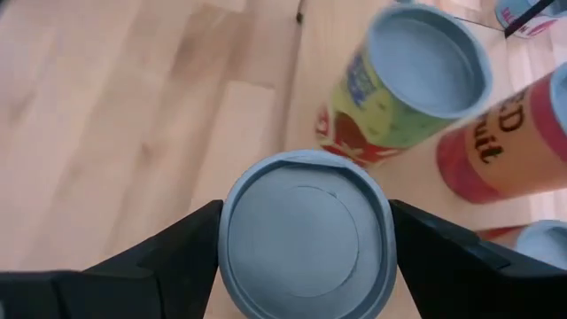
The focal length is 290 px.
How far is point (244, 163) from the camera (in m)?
0.236
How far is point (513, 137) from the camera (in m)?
0.165
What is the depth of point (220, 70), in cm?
26.0
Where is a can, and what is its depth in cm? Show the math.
Location: (414, 84)
Edges: (351, 60), (452, 121)
Apparent span = sqrt((452 - 351)^2 + (121 - 60)^2) = 118 px
True span ≈ 5.3 cm
Distance = focal length * true span / apparent span = 290 * 5.3 / 118 = 13.0 cm
